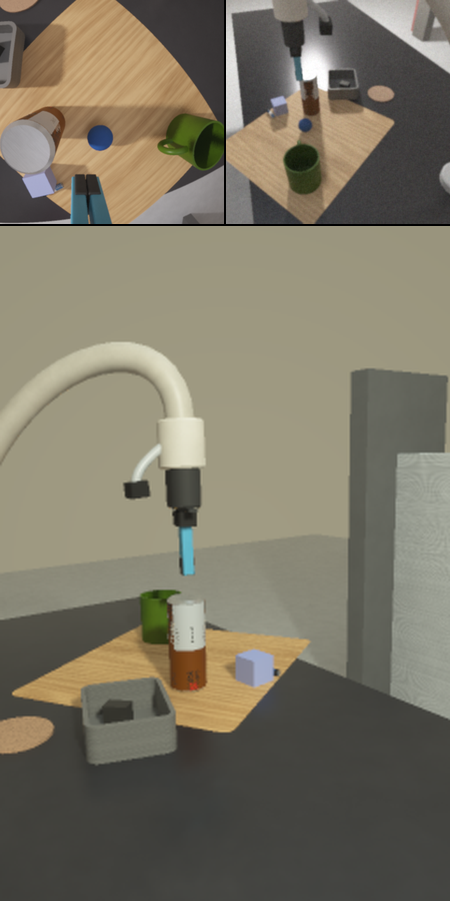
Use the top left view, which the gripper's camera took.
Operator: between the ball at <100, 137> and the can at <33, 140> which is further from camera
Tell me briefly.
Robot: Probably the ball.
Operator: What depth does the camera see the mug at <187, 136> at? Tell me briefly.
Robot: 0.240 m or so.
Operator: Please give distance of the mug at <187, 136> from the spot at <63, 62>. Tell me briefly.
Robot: 0.224 m
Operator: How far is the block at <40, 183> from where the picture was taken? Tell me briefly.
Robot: Looks like 0.230 m.
